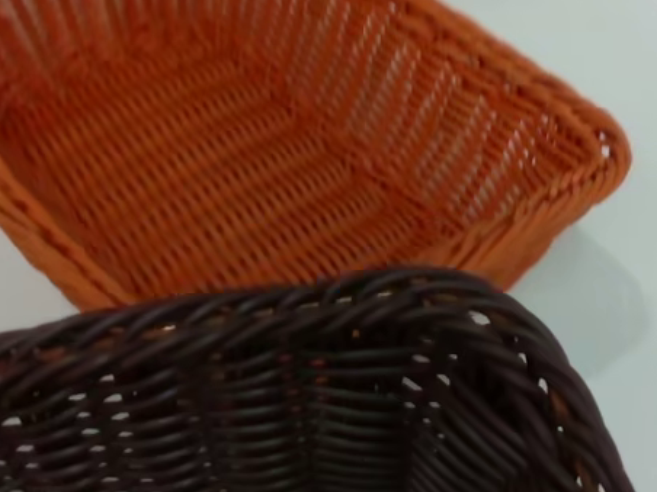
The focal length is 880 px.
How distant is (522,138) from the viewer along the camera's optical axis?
36.5 centimetres

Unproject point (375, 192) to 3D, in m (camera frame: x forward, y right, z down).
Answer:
(0.420, 0.023, -0.026)

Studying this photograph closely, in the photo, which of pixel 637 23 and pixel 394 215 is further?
pixel 637 23

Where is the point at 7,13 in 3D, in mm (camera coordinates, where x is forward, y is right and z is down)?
(435, -152, -110)

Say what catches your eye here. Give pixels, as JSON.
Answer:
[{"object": "brown basket", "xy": [246, 459]}]

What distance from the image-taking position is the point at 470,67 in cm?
38.0

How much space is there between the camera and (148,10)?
1.558 feet

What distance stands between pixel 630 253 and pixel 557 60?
144mm

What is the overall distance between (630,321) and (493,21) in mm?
222

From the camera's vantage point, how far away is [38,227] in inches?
11.69

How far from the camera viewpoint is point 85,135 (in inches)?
17.04

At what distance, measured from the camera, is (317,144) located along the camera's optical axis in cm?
44.1

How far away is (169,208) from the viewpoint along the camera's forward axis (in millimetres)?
405

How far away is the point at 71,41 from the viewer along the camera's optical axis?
0.456 m

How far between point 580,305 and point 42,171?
0.254m

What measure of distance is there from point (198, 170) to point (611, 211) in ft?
0.669
